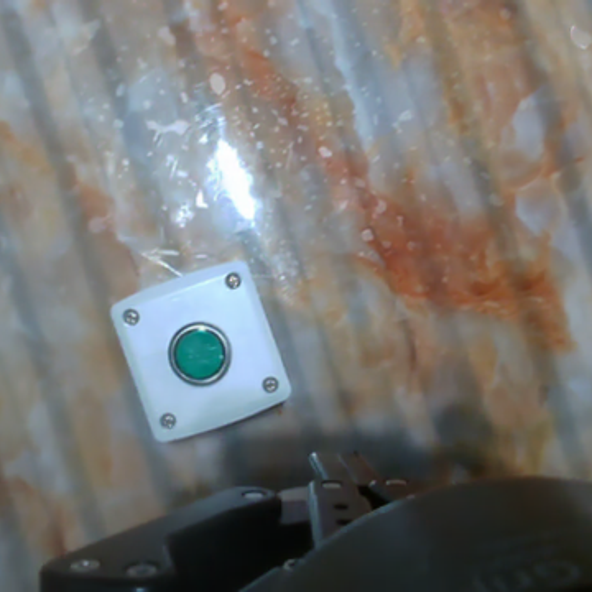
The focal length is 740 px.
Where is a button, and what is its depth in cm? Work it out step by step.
Pixel: (199, 352)
Opposite edges: (199, 323), (199, 383)
Size in the image = 383 − 323 = 60 px
True size ≈ 2.8 cm
Depth = focal length × true size ÷ size in the image = 740 × 2.8 ÷ 60 = 34.5 cm
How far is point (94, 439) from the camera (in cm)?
42.8
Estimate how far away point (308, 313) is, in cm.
42.6
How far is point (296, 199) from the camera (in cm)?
42.5
